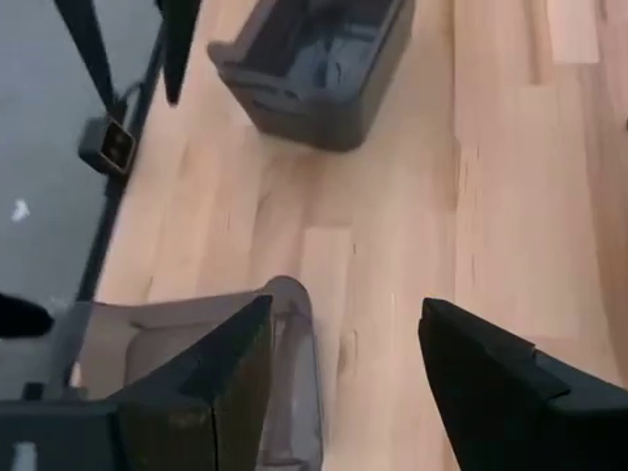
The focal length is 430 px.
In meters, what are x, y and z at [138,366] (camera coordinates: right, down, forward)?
(-0.156, 0.116, 0.374)

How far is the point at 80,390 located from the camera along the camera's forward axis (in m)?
0.37

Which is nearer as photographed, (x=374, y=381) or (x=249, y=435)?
(x=249, y=435)

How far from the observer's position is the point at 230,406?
0.07 meters

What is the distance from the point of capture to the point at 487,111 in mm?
412

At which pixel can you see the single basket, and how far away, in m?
[296, 380], 0.350 m

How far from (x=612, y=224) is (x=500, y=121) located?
0.13 metres

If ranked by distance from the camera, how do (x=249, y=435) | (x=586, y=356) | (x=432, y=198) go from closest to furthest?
(x=249, y=435) < (x=586, y=356) < (x=432, y=198)

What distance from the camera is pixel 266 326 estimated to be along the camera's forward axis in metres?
0.09

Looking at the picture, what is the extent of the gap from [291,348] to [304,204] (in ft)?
0.44

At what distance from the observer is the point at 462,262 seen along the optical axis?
1.199 feet

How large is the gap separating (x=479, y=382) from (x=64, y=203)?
479 millimetres

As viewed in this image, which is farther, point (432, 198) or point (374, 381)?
point (432, 198)

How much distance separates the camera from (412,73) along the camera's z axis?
0.44 metres

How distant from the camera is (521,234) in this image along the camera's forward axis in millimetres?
365

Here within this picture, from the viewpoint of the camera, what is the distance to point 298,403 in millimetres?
344

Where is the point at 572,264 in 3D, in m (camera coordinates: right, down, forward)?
(0.214, 0.024, 0.350)

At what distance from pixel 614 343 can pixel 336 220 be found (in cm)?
24.3
